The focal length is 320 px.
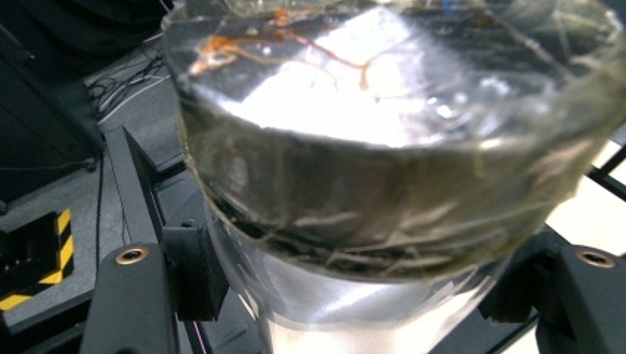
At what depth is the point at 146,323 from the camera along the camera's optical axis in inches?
2.12

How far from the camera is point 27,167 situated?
1.35 metres

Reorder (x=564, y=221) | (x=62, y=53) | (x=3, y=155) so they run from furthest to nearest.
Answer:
(x=62, y=53) > (x=3, y=155) > (x=564, y=221)

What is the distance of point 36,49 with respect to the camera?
1.35m

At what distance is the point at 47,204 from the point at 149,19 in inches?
45.11

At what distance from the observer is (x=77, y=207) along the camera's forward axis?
1.34 meters

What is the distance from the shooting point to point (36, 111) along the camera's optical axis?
122.1 centimetres

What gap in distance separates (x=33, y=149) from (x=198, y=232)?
1.68 m

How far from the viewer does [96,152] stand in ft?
4.83

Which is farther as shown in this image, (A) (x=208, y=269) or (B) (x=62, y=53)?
(B) (x=62, y=53)

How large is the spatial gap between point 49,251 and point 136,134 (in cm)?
61.2

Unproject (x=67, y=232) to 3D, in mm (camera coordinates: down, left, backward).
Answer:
(218, 976, -1260)

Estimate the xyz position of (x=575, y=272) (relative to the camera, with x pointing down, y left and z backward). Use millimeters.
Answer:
(19, -51, -62)

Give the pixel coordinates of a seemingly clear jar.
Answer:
(384, 148)

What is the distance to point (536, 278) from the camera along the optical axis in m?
0.07

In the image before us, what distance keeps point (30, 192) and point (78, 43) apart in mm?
832

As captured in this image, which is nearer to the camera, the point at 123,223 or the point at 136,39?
the point at 123,223

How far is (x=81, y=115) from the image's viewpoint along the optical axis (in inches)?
57.19
